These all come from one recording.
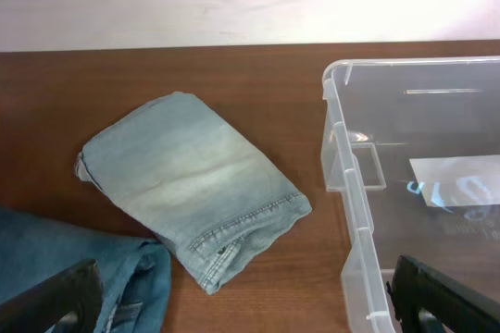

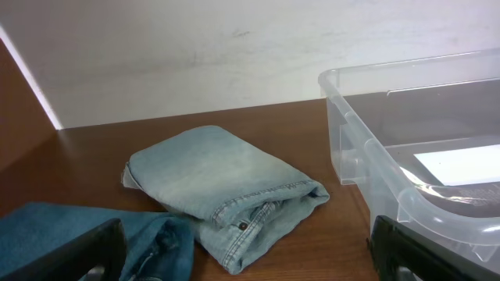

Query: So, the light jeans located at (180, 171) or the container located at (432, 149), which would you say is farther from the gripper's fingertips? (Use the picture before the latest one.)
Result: container
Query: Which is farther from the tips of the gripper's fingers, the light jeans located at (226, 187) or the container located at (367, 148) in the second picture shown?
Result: light jeans
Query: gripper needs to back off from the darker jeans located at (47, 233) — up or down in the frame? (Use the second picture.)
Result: up
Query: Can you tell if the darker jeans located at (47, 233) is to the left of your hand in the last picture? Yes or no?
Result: yes
